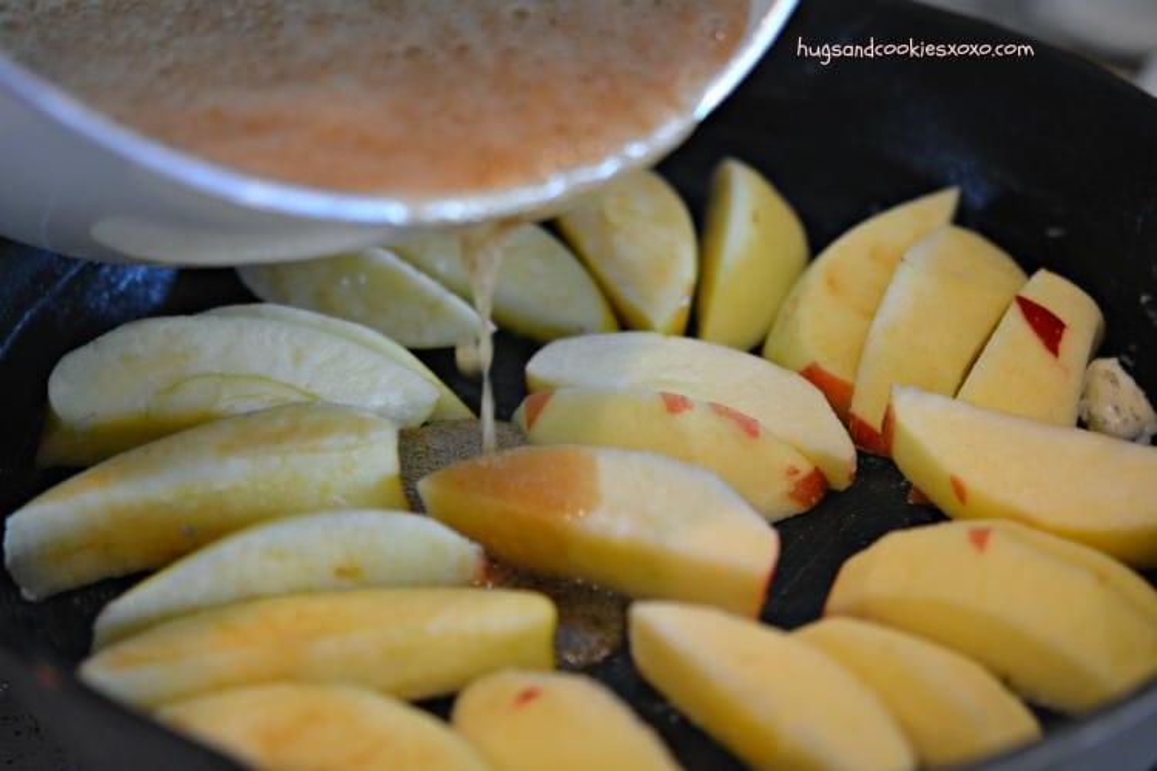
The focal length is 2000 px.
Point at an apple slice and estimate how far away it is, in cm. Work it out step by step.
Position in the image: (330, 643)
Endpoints: (80, 666), (553, 625)
Apparent size = sqrt((553 - 80)^2 + (666 - 625)^2) = 475 px
Real size: about 7.2 cm
Depth = focal length * real size / apparent size = 2000 * 7.2 / 475 = 30.3 cm
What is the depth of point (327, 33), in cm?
31.8
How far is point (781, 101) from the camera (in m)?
0.423
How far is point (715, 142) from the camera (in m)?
0.427
